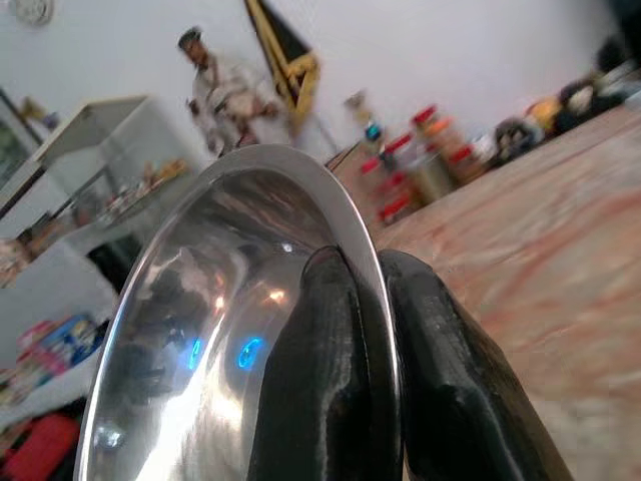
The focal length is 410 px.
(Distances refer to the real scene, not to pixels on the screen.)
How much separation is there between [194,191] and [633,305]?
354mm

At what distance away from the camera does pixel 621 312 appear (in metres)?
0.328

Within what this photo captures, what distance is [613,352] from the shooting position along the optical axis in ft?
0.985

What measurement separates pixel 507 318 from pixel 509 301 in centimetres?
2.8

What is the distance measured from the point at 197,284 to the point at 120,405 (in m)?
0.060

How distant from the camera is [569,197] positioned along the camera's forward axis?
54.5cm

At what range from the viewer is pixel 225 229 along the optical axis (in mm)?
172

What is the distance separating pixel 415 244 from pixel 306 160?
666 mm

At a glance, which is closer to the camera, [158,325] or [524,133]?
[158,325]

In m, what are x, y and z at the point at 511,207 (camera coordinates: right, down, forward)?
(0.298, -0.044, 0.628)

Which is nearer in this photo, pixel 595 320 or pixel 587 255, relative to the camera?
pixel 595 320

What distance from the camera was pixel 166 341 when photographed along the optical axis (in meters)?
0.185

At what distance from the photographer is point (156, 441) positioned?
0.561 feet

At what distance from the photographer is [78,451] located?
0.162m

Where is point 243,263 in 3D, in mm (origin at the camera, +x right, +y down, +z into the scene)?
(-33, 12, 178)

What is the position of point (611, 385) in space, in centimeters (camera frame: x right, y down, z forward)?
(20.2, 10.3, 27.9)

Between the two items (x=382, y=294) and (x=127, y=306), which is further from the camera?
(x=127, y=306)

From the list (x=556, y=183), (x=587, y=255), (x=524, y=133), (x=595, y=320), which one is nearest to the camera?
(x=595, y=320)

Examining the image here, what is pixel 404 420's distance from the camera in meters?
0.064

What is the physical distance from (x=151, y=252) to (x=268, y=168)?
8.6cm

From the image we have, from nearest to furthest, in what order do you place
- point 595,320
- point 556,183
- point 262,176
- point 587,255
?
point 262,176
point 595,320
point 587,255
point 556,183

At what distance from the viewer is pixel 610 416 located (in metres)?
0.261

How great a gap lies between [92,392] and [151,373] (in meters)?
0.024
